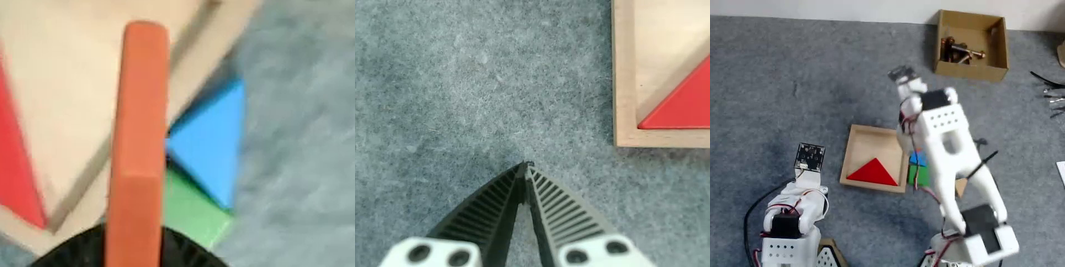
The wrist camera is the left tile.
the depth at pixel (217, 107)? A rough figure will do. 18cm
what depth is pixel (202, 6) at
A rough figure will do. 18cm
Tell me how far into the scene pixel (195, 156) sits, measured from the camera. A rough figure will do. 19cm
Tell me the distance from the viewpoint to pixel (336, 244). A rough figure will do. 21cm
Tell me how far into the scene pixel (104, 182) sits, measured from the camera. A rough figure will do. 19cm
From this vantage point, how far off is pixel (296, 22)? A rough figure will do. 18cm
What distance separates pixel (218, 76) from the camera? A rough figure will do. 19cm
